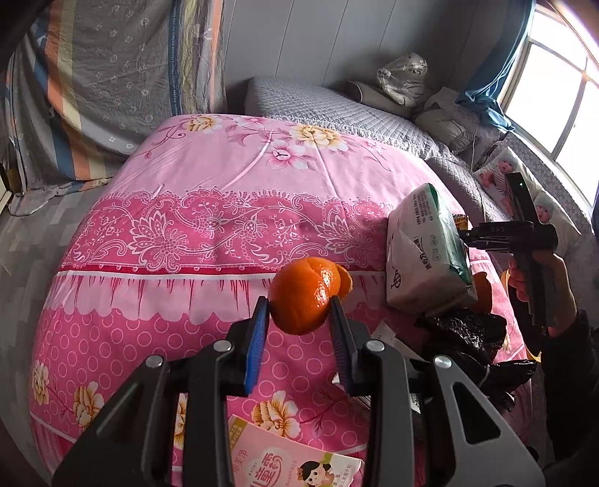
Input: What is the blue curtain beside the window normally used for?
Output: Blocking light and giving privacy
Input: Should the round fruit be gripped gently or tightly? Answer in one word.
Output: Gently
Input: Which one's further back, the pink bedspread at (232, 180) or the black bag at (471, 337)?
Output: The pink bedspread
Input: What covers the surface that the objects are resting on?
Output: They are on a pink cloth patterned with flowers and circles.
